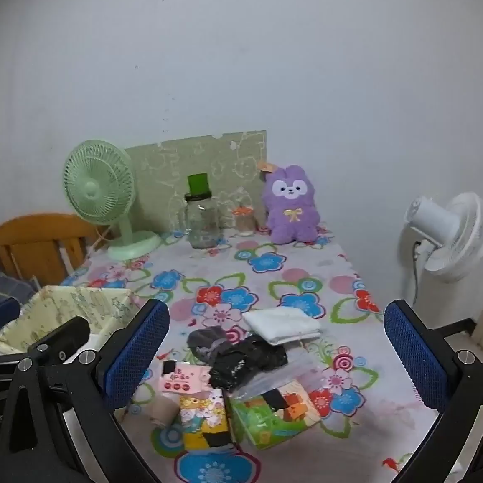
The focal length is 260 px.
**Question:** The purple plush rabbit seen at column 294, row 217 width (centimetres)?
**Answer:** Approximately 12.6 cm.

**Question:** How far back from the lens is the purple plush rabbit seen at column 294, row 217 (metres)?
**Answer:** I'd say 0.638 m.

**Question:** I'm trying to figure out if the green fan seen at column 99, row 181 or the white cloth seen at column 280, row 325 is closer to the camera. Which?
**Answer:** The white cloth sits closer.

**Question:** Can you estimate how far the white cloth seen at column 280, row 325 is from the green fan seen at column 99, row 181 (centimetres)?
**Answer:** approx 50.6 cm

